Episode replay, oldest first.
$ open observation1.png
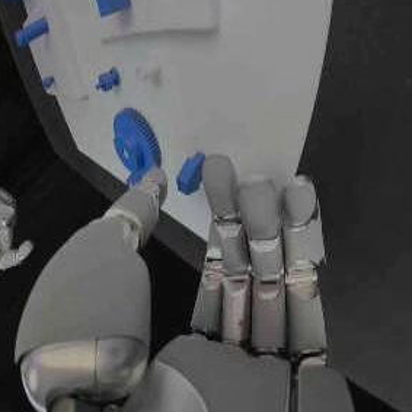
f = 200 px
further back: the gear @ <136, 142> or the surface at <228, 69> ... the gear @ <136, 142>
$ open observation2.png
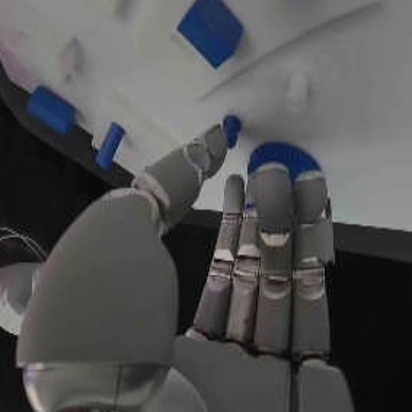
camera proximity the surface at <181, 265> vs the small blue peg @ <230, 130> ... the small blue peg @ <230, 130>
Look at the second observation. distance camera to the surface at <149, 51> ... 9.9 centimeters
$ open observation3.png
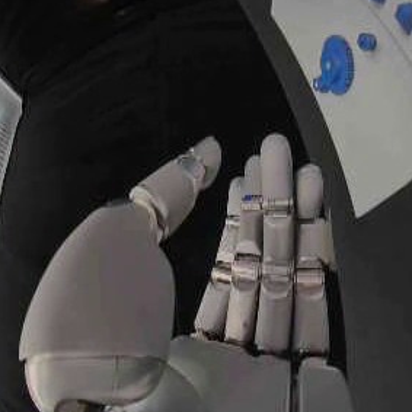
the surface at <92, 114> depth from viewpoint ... 93.1 centimeters
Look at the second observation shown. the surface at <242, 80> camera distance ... 10.0 centimeters
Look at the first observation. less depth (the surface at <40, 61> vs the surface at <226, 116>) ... the surface at <226, 116>
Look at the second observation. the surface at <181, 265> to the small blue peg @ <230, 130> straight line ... 95.1 centimeters
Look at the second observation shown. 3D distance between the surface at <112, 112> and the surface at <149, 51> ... 8.6 centimeters
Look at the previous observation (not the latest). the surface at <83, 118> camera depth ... 22.4 centimeters
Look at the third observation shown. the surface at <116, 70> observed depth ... 98.3 centimeters
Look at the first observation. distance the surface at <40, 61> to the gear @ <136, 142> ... 23.6 centimeters
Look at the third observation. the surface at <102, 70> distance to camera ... 101.7 centimeters
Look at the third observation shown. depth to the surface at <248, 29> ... 88.0 centimeters
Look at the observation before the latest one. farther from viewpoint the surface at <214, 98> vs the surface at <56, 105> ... the surface at <56, 105>
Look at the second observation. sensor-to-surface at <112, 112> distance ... 16.6 centimeters
